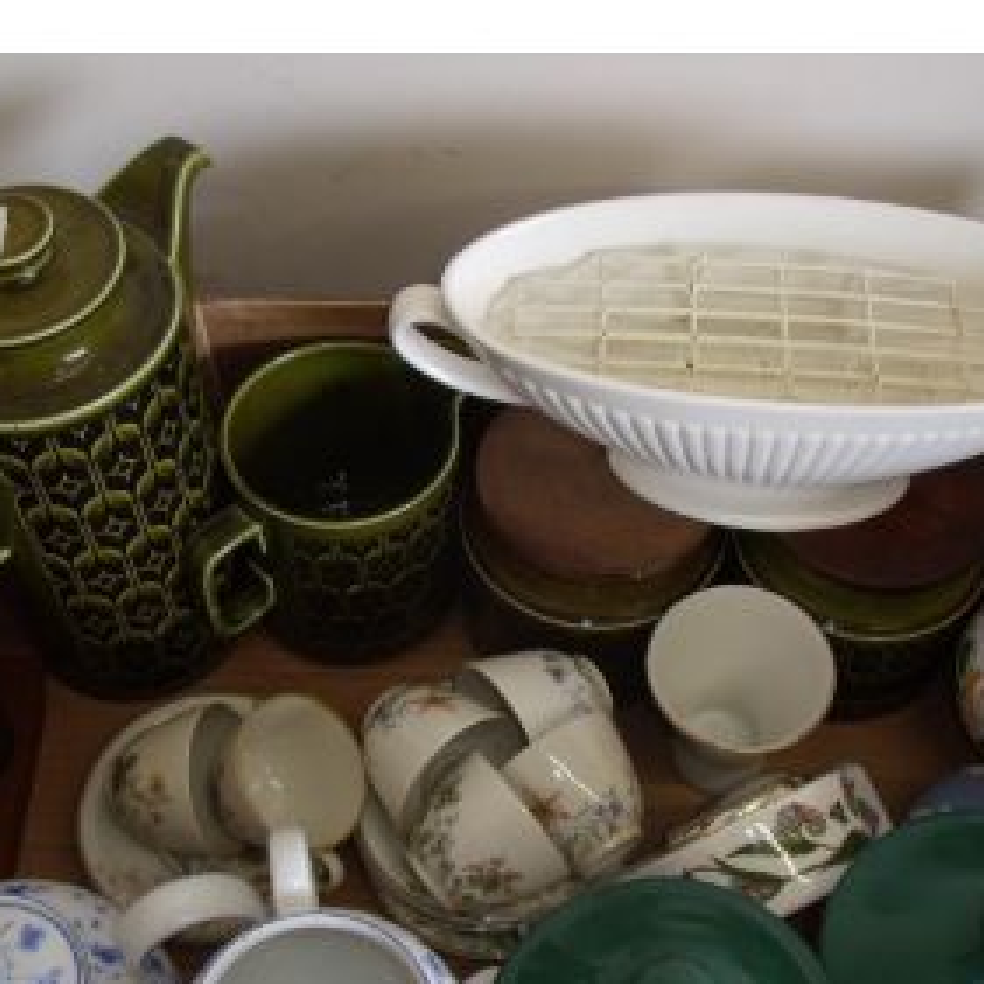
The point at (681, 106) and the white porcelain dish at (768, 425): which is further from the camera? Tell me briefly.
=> The point at (681, 106).
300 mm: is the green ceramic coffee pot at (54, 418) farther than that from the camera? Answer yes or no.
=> Yes
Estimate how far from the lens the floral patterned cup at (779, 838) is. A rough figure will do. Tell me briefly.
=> The floral patterned cup at (779, 838) sits about 849 mm away.
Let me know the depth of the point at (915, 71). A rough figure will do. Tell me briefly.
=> It's roughly 959 mm from the lens.
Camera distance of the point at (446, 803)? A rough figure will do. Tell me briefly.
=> About 863 mm.
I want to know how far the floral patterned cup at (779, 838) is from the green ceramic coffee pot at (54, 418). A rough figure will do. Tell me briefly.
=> Around 318 mm.
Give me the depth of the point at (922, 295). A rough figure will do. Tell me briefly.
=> It's roughly 876 mm from the lens.
